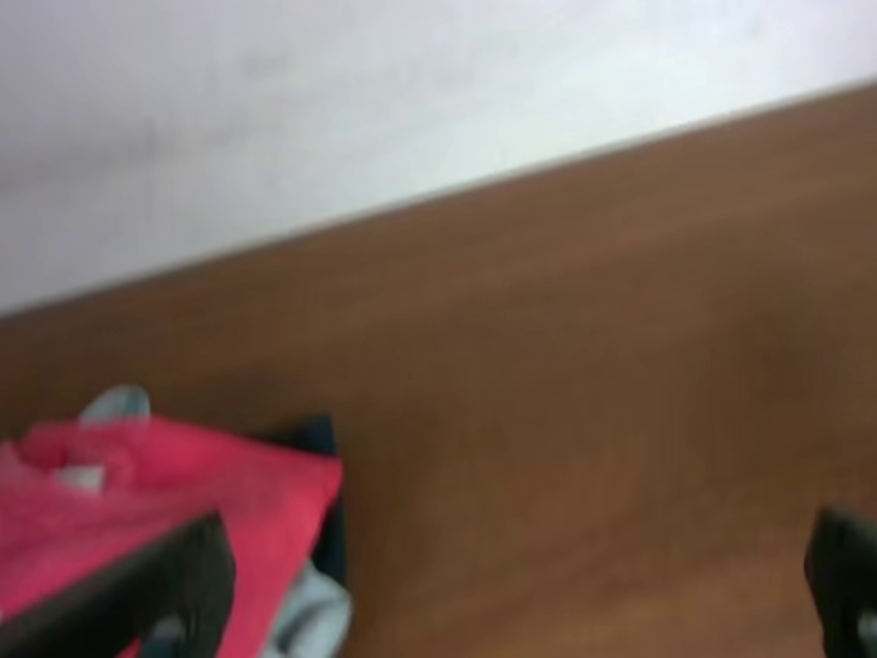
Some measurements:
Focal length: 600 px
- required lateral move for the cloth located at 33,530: left
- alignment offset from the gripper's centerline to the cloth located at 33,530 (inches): left: 10, then down: 6
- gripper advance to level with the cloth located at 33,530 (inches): 6
